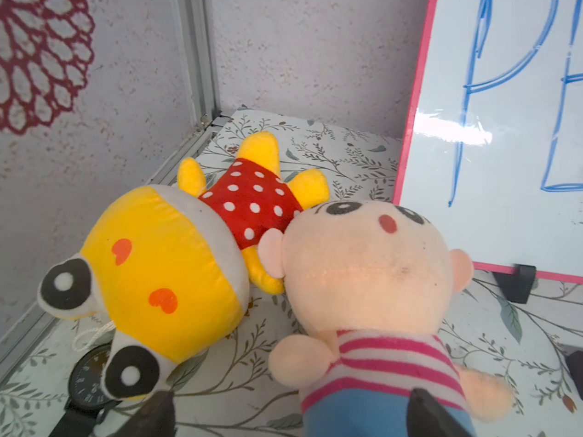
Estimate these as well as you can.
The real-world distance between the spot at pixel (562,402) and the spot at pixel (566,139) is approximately 0.181 meters.
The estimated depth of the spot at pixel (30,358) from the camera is 0.209 meters.
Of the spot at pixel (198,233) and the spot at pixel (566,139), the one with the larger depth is the spot at pixel (566,139).
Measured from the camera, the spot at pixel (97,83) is 0.327 meters away.
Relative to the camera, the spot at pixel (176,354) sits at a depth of 0.183 meters.
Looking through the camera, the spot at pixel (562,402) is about 0.202 meters away.
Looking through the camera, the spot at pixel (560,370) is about 0.217 meters away.
